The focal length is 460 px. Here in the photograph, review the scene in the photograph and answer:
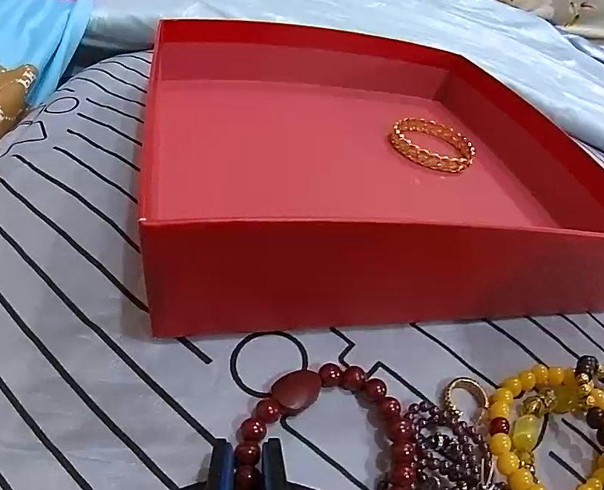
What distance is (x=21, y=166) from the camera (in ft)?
0.680

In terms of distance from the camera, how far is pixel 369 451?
5.03 inches

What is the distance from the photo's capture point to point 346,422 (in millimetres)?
134

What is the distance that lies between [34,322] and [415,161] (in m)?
0.224

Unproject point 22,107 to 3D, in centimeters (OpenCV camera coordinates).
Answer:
(-19.3, -10.9, 27.5)

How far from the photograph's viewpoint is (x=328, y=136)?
274 millimetres

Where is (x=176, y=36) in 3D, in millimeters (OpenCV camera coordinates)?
(-82, -151, 291)

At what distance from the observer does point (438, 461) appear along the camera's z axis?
123 millimetres

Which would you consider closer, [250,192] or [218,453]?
[218,453]

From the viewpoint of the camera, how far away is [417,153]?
0.269 metres

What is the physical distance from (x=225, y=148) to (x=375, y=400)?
15.9 cm

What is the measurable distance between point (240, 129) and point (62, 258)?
13.6 cm

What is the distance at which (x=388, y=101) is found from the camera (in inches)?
13.49

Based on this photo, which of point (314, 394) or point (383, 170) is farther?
point (383, 170)

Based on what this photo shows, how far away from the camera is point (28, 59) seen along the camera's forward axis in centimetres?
29.1

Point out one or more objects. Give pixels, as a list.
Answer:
- dark red bead bracelet [323, 436]

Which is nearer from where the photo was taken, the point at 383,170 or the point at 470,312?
the point at 470,312

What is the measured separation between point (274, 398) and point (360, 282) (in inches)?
1.77
